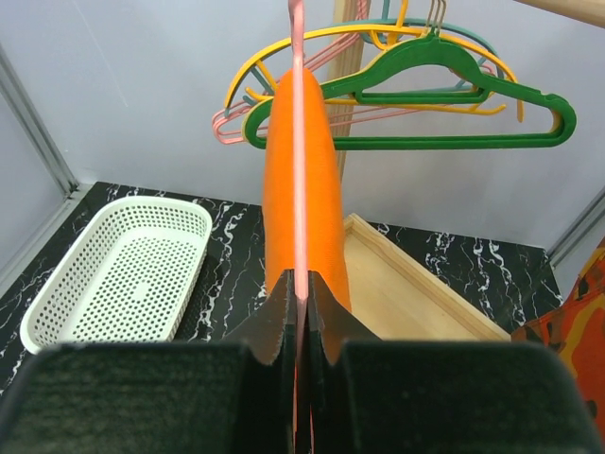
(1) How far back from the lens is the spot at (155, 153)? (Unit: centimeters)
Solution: 83.2
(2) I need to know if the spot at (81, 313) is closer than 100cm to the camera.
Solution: yes
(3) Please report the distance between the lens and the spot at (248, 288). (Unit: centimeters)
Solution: 74.3
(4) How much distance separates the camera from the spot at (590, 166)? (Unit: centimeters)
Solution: 68.1
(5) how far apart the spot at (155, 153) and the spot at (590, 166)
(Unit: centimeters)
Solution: 88.4
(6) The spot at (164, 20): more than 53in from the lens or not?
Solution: no
